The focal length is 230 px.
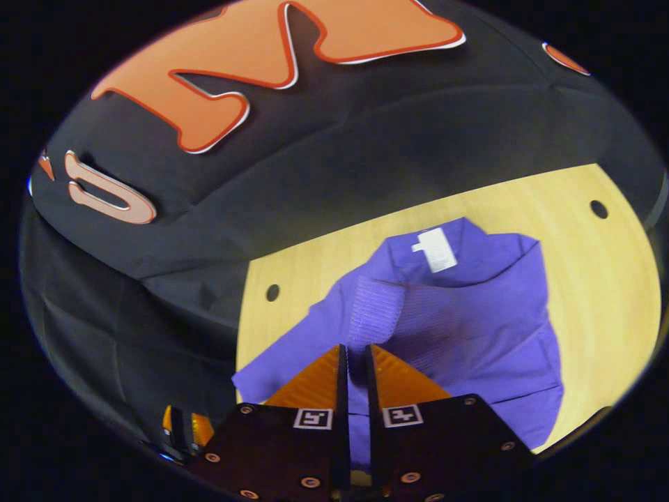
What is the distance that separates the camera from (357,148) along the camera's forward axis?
10.83 inches

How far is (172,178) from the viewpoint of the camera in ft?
0.868

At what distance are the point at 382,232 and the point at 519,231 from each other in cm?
30.0

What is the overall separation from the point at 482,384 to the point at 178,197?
1.986ft

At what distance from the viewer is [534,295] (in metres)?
0.246

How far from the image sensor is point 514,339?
0.763ft

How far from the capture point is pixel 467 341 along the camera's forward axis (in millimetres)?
262

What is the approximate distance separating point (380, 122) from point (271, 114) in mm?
129

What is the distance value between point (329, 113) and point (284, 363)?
527mm

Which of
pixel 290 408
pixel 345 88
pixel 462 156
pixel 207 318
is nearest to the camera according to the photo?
pixel 290 408

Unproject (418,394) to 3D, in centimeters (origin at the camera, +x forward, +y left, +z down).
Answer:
(7.7, -3.8, 7.4)

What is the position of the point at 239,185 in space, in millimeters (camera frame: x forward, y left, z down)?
(316, 150, -118)

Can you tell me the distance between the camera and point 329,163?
0.986ft

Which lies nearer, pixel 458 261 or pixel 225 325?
pixel 458 261

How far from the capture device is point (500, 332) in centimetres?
25.2

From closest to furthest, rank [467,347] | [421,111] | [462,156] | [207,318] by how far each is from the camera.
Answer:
[421,111] → [467,347] → [462,156] → [207,318]

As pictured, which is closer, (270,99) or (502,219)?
(270,99)

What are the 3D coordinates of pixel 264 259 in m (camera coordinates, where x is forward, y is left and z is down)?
(0.654, 0.212, 0.027)

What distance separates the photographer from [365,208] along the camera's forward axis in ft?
1.510

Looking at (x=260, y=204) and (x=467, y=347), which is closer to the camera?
(x=467, y=347)

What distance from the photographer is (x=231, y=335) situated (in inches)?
33.80

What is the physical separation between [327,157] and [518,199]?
41.1 cm

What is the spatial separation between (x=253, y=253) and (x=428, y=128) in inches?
21.46
